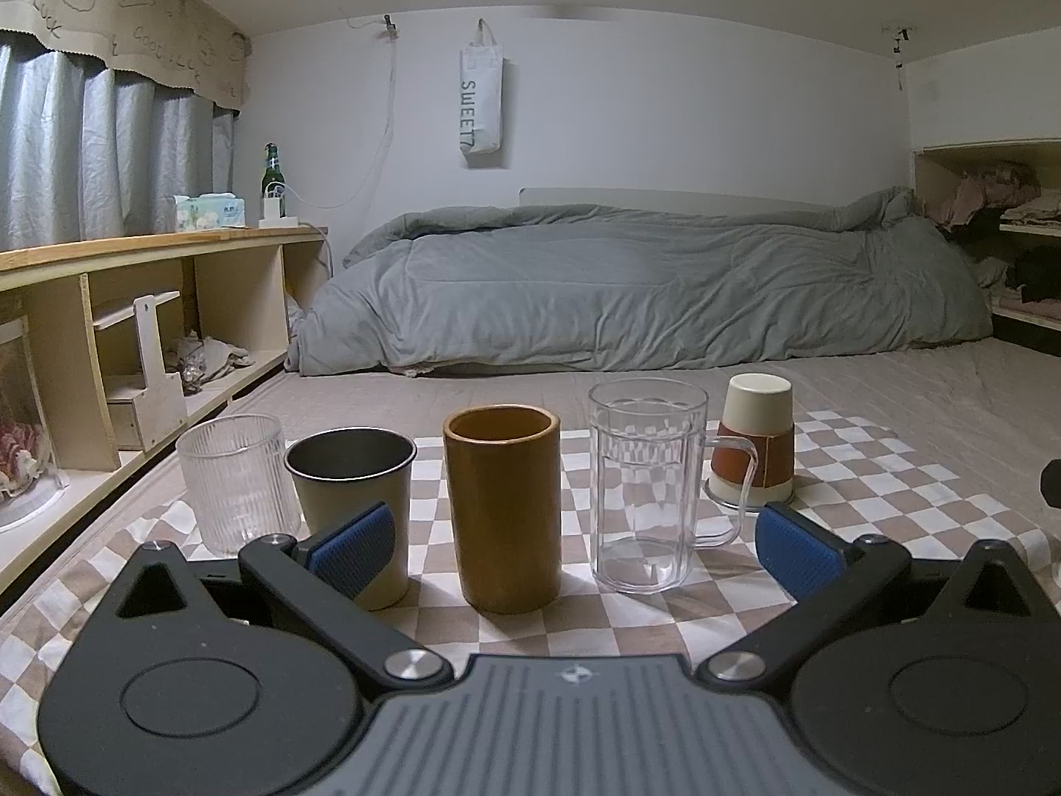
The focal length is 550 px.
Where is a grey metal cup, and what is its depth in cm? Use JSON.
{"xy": [366, 479], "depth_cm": 28.4}
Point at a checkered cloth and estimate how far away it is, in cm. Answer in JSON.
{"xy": [859, 479], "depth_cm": 48.1}
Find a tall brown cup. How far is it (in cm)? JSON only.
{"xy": [501, 450], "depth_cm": 29.5}
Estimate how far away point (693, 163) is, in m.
1.53
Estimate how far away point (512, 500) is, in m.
0.30
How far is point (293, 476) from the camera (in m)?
0.28
